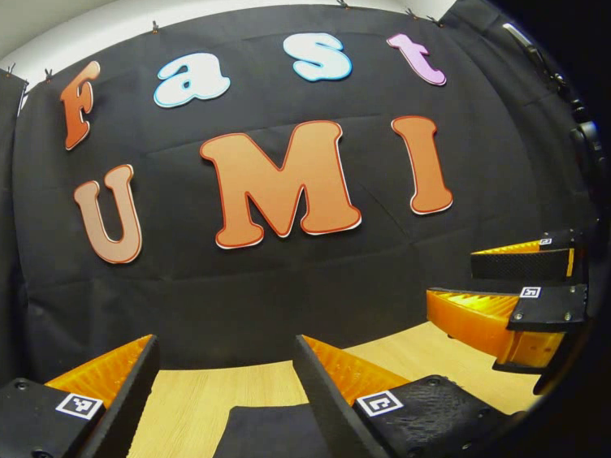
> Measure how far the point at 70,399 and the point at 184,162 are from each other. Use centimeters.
65.5
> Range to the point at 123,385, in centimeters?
6.9
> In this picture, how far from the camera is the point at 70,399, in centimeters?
4.3
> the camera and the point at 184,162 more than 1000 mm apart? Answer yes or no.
No.
